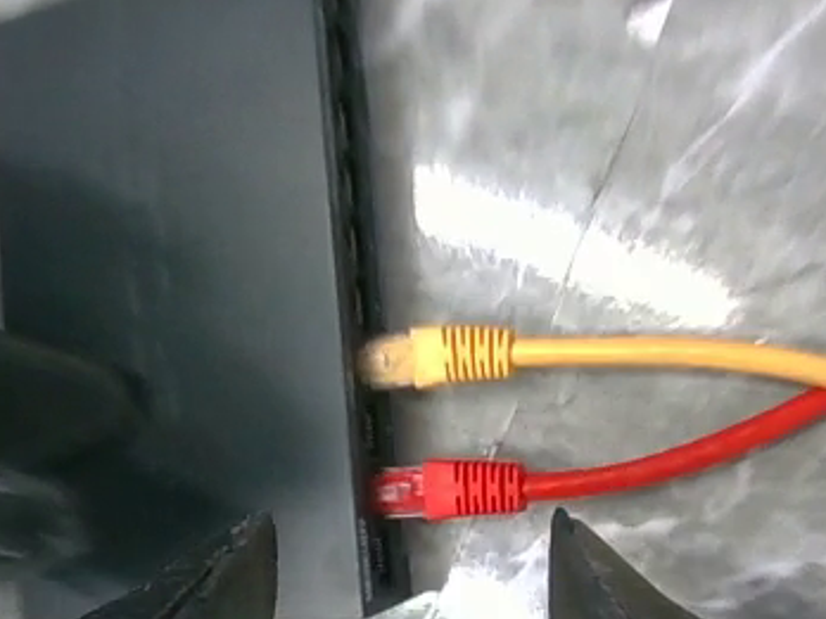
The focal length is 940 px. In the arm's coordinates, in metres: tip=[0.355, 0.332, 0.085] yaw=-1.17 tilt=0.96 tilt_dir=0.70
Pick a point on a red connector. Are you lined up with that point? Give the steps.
Red connector: pixel (435, 489)
Spot straight below the gripper: (524, 516)
Gap right in the picture: about -0.017 m
Gap up in the picture: about 0.005 m
Picture right, in the arm's axes = (cos(yaw), sin(yaw)) = (cos(-1.17), sin(-1.17)) = (0.390, -0.921)
Picture up, in the arm's axes = (-sin(yaw), cos(yaw)) = (0.921, 0.390)
Move = gap right * picture right + gap up * picture up = -0.017 * (0.390, -0.921) + 0.005 * (0.921, 0.390) = (-0.002, 0.018) m
Goal = tip + move = (0.355, 0.332) + (-0.002, 0.018) = (0.353, 0.350) m
Length of the move = sqrt((-0.002)^2 + 0.018^2) = 0.018 m
Lined up (within 0.02 m)? 0.018 < 0.02, so yes
